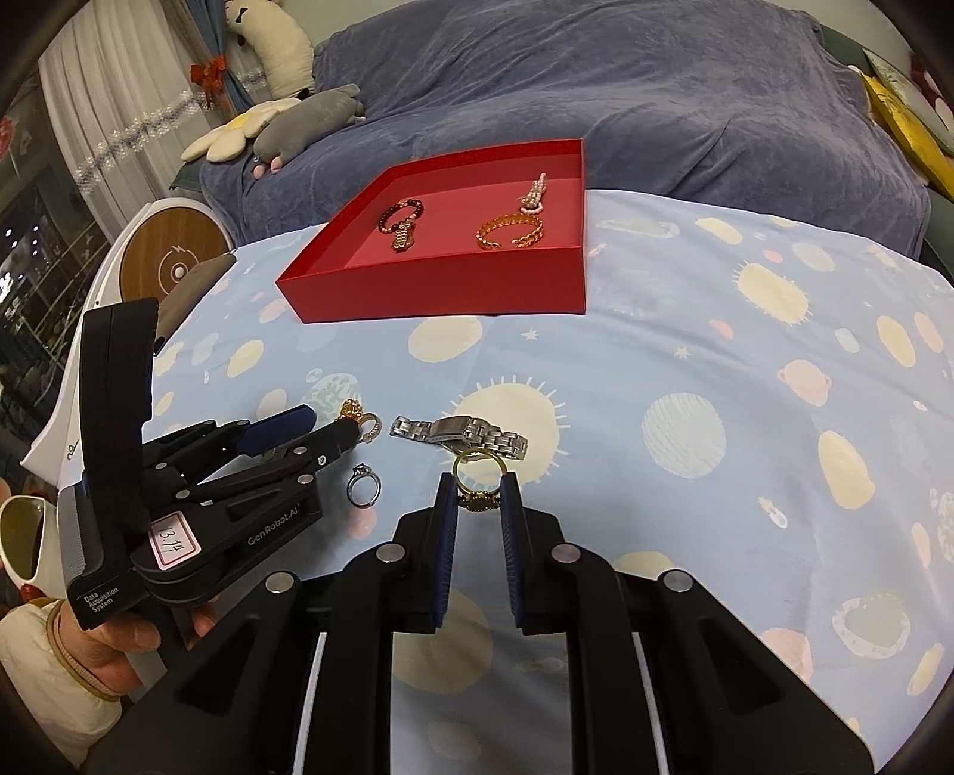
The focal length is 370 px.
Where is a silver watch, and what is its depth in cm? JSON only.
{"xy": [458, 434], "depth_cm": 17.7}
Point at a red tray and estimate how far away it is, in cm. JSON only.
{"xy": [349, 275], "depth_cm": 24.0}
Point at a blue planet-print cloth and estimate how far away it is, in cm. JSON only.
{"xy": [743, 415], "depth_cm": 15.6}
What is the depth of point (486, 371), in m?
0.215
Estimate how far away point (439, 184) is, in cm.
39.9
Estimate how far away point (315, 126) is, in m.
0.904
